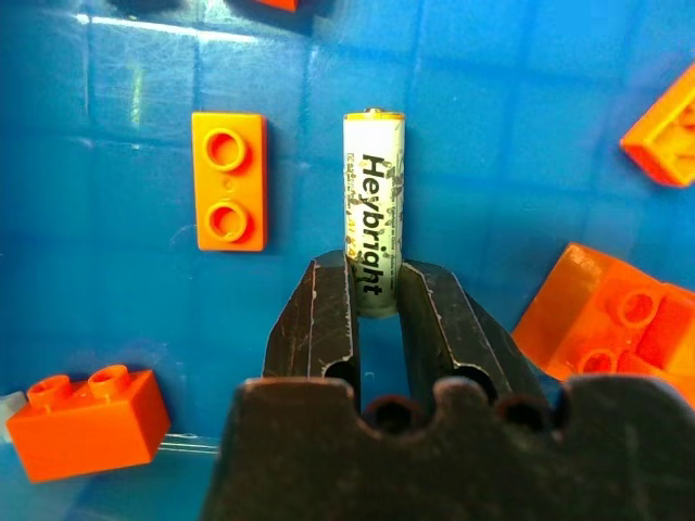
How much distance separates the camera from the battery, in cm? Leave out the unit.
10.5

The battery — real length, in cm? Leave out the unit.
5.2

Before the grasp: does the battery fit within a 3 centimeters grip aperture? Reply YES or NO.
YES

